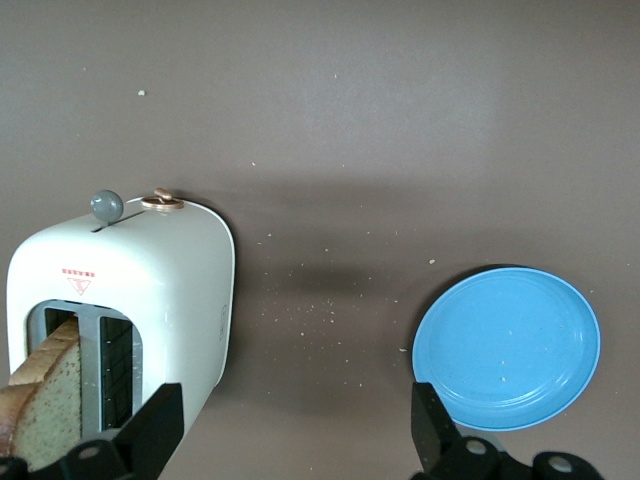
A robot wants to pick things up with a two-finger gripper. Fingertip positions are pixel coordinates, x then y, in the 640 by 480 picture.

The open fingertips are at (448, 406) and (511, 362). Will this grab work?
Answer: Yes

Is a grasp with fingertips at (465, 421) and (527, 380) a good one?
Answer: No

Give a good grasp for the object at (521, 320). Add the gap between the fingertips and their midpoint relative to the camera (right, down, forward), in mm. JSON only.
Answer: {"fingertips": [[439, 393], [501, 351]], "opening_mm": 87, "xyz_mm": [170, 149, 449]}

